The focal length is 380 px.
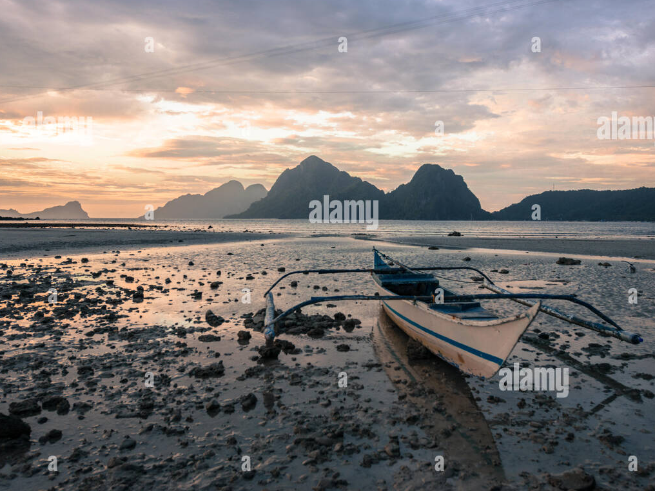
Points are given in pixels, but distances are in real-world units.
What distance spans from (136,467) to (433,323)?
6697 mm

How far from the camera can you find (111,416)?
6803 mm

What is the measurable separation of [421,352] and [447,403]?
98.1 inches

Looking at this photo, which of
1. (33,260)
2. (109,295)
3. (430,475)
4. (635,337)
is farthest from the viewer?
(33,260)

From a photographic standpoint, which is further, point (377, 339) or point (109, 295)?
point (109, 295)

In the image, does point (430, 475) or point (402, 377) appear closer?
point (430, 475)

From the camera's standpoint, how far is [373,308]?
16.1 m

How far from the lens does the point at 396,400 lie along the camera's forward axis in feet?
24.6

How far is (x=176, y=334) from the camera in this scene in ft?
38.7

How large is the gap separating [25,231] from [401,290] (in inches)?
3272

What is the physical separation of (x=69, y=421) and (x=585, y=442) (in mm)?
8604

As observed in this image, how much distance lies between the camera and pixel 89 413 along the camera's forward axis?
6.92 m

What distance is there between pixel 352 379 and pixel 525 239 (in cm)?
6714

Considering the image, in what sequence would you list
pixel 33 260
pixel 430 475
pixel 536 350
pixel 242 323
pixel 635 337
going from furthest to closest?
1. pixel 33 260
2. pixel 242 323
3. pixel 536 350
4. pixel 635 337
5. pixel 430 475

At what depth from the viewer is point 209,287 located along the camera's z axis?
19702 mm

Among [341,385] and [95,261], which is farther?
[95,261]

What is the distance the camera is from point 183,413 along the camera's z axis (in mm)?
6936

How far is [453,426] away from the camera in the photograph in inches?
258

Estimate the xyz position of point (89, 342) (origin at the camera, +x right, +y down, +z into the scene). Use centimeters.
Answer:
(-665, 273, 1090)

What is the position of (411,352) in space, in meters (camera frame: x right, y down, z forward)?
(2.28, 2.87, 9.99)

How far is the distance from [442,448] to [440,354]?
138 inches

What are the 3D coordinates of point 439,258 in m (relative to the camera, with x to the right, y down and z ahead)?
(11.11, 1.33, 36.54)

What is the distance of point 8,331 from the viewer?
38.5 ft
